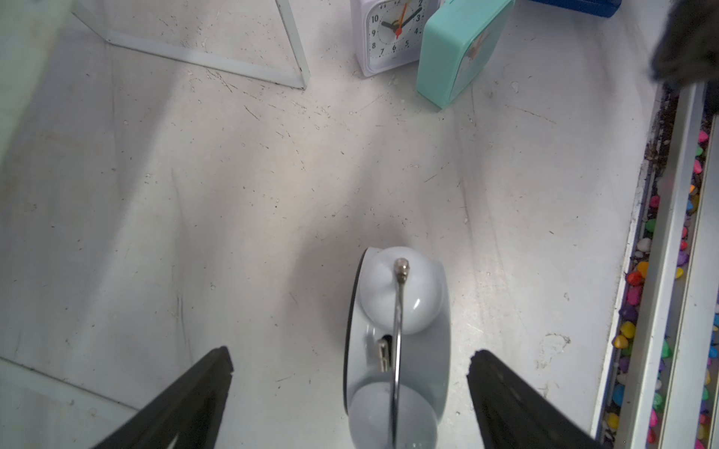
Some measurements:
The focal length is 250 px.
gripper centering move for the mint green clock (centimeters; use signs: + is right and up)	7, 12
fingertip plane to the mint green clock (centimeters)	13
